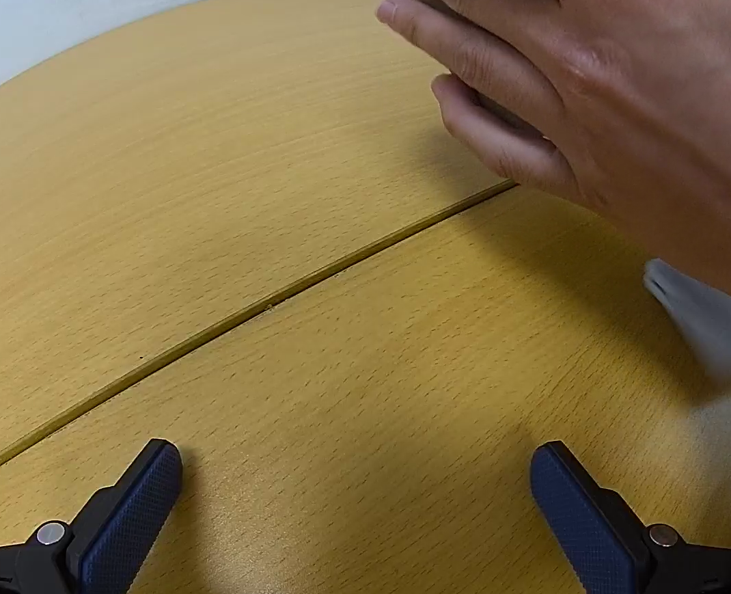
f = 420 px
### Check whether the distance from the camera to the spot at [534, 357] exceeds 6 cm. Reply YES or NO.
YES

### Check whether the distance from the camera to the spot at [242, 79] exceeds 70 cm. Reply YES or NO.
NO

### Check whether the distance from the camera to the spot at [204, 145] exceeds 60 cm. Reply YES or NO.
NO

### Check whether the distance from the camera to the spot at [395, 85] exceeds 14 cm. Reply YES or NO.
YES

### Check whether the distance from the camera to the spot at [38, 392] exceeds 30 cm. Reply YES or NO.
NO

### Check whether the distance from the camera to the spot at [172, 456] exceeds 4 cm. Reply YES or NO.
YES

